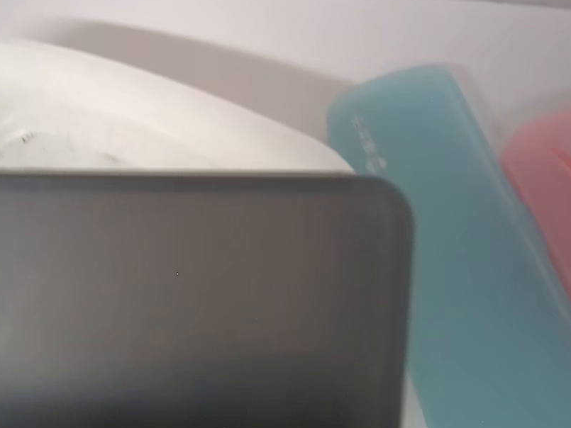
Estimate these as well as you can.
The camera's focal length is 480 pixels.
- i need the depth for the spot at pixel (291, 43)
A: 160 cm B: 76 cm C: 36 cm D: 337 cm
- C
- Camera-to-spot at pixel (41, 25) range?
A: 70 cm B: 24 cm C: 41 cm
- C
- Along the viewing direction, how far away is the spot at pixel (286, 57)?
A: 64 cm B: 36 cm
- B
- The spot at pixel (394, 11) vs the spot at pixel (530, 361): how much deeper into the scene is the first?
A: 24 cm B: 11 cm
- B
